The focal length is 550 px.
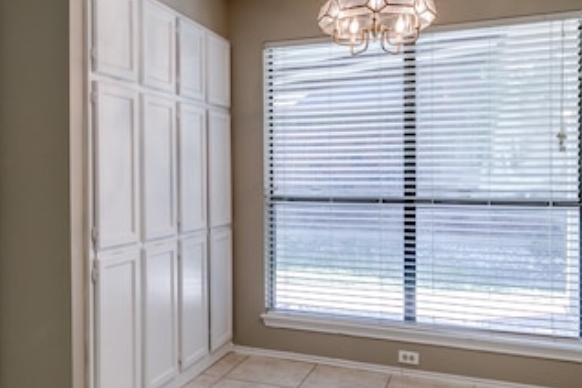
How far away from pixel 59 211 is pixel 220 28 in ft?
6.68

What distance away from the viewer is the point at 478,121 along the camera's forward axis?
3.51 metres

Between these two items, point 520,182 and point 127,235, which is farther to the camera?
point 520,182

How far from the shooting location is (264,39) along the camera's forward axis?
154 inches

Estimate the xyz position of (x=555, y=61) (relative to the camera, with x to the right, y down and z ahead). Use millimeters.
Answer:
(1513, -779, 3397)

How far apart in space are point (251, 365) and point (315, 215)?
112cm

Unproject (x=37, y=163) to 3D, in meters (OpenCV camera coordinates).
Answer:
(-1.17, -0.14, 2.39)

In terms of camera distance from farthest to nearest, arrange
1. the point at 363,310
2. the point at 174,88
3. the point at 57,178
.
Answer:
the point at 363,310 → the point at 174,88 → the point at 57,178

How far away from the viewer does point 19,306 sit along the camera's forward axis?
8.03 feet

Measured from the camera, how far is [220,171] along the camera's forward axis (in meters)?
3.82

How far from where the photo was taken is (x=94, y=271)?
251cm

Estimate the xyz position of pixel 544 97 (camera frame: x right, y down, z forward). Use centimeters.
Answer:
(145, -57, 341)

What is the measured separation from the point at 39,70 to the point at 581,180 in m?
3.01

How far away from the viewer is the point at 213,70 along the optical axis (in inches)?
145

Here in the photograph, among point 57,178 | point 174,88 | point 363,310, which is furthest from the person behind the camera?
point 363,310

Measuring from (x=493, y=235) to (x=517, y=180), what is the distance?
1.17ft

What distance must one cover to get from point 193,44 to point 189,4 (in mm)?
260

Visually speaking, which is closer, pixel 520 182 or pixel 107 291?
pixel 107 291

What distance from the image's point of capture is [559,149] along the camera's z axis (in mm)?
3402

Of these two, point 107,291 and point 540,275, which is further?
point 540,275

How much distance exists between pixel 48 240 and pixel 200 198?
4.16ft

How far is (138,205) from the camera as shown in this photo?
2859 mm

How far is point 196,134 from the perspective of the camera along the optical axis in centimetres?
347
